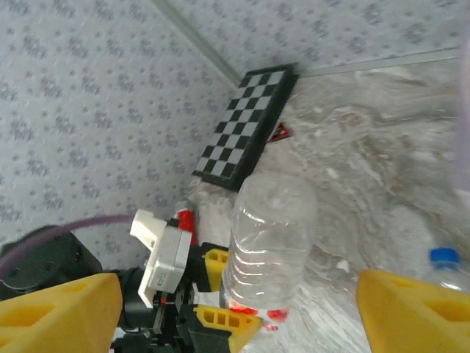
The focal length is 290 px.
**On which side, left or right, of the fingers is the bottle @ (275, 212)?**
right

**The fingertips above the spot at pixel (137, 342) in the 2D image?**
yes

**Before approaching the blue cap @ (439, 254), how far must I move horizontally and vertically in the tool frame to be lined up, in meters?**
right: 0.254 meters, down: 0.167 meters

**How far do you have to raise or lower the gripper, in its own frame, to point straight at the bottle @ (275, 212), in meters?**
down: 0.040 meters

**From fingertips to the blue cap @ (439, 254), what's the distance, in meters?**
about 0.369 meters

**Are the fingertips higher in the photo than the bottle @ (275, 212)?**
no

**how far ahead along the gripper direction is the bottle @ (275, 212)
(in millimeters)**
about 107 millimeters

